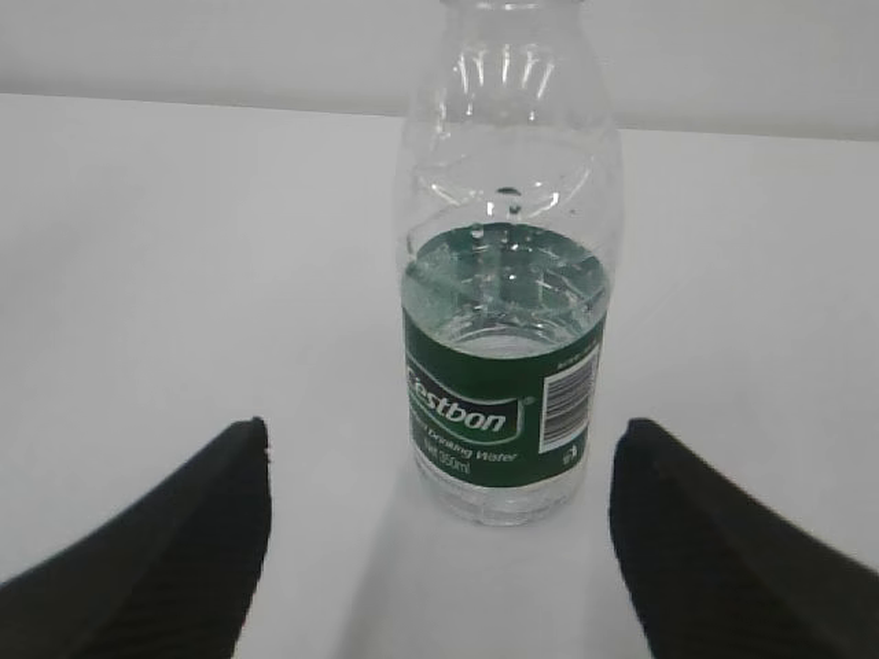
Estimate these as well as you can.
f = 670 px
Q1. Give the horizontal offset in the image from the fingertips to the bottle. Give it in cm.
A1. 4.5 to the right

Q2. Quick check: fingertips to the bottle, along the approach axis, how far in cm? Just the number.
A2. 38.8

